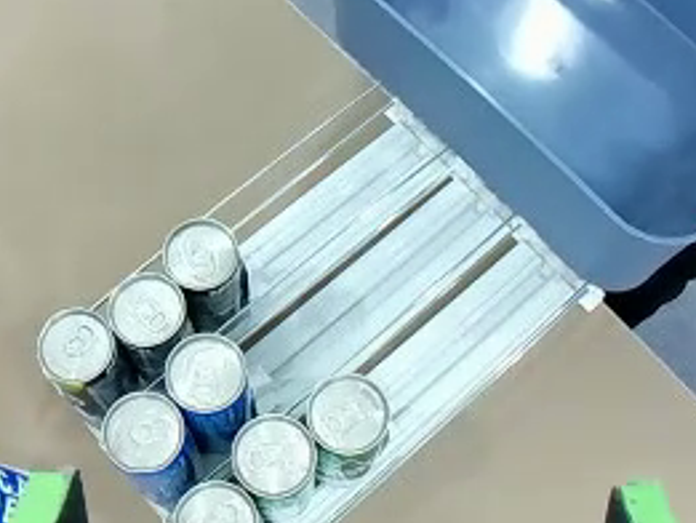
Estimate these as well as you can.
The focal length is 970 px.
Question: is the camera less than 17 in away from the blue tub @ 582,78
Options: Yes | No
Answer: No

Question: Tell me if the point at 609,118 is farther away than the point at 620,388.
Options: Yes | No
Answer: No

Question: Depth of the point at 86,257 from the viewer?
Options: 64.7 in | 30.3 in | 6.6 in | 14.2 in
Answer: 30.3 in

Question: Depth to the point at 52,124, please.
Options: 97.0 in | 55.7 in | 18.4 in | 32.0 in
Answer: 32.0 in

